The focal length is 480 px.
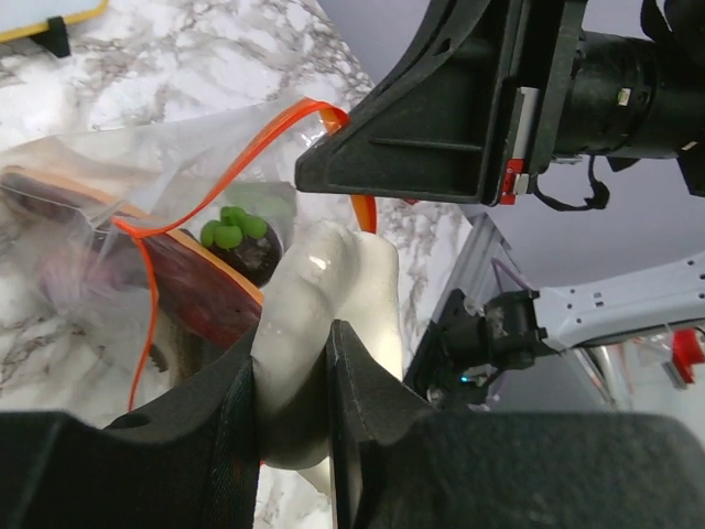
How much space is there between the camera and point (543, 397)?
0.829m

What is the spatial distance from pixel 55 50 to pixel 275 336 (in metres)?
0.400

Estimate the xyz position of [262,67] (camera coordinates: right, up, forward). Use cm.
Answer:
(-11.2, 24.3, 58.6)

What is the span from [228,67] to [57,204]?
0.311m

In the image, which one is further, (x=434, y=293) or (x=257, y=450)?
(x=434, y=293)

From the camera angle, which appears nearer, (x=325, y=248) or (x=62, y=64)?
(x=325, y=248)

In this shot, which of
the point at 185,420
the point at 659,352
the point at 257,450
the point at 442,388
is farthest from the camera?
the point at 659,352

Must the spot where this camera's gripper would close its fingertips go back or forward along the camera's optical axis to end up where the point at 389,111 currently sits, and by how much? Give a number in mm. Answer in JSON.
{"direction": "forward", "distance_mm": 55}

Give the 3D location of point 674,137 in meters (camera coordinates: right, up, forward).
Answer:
(0.157, 0.062, 0.243)

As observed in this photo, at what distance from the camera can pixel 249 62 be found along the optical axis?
57.1 cm

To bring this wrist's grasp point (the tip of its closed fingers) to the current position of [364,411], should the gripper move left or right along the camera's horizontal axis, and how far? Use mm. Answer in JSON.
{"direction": "right", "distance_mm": 19}

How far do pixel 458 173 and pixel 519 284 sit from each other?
0.732m

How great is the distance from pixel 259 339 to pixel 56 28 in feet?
1.295

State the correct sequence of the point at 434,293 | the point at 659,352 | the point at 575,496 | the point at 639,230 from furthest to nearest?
the point at 659,352 → the point at 639,230 → the point at 434,293 → the point at 575,496

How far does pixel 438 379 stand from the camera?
0.623 metres

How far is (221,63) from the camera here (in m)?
0.539

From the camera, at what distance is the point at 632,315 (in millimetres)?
500

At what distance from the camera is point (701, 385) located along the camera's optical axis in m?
1.409

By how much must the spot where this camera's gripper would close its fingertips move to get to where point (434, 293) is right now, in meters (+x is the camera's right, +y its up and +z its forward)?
(0.134, -0.022, 0.548)

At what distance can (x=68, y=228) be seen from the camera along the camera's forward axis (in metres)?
0.302

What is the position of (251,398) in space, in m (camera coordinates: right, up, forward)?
(-0.020, -0.027, 0.095)

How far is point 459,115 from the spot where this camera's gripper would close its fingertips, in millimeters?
124

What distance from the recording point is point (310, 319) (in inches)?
4.82

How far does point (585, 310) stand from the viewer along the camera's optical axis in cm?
52.6

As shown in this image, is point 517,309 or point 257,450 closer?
point 257,450

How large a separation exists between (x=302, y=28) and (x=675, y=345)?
1.272 meters

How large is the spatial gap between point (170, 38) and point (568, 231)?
68.3cm
